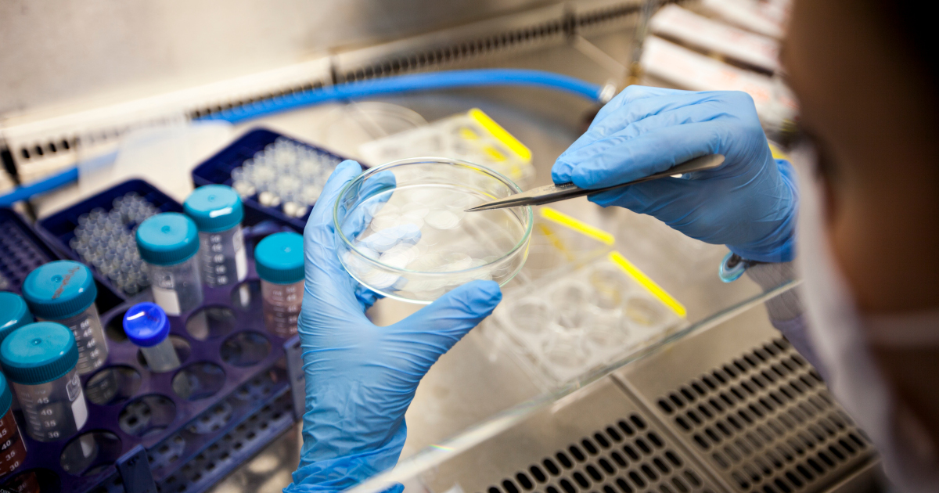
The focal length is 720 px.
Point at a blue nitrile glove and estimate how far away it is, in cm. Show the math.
Position in the image: (698, 196)
Edges: (591, 127), (795, 211)
Apparent size = √((795 - 591)² + (211 - 127)²) = 221 px
True size ≈ 10.6 cm
Depth = focal length × true size / apparent size = 720 × 10.6 / 221 = 34.5 cm
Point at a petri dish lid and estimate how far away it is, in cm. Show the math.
Position in the image: (365, 125)
Edges: (319, 134), (419, 113)
Apparent size = √((419 - 319)² + (134 - 113)²) = 102 px
True size ≈ 8.4 cm
Depth = focal length × true size / apparent size = 720 × 8.4 / 102 = 59.3 cm
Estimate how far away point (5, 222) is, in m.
0.436
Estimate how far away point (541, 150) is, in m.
0.581
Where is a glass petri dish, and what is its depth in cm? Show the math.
Position in the image: (429, 227)
Edges: (335, 229), (530, 227)
Apparent size = √((530 - 335)² + (229 - 227)²) = 195 px
True size ≈ 9.6 cm
Depth = focal length × true size / apparent size = 720 × 9.6 / 195 = 35.4 cm
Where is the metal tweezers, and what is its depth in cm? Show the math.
Position in the image: (578, 192)
Edges: (465, 210), (723, 160)
Apparent size = √((723 - 465)² + (210 - 160)²) = 263 px
True size ≈ 11.2 cm
Depth = focal length × true size / apparent size = 720 × 11.2 / 263 = 30.7 cm
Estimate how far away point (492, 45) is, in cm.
66.9
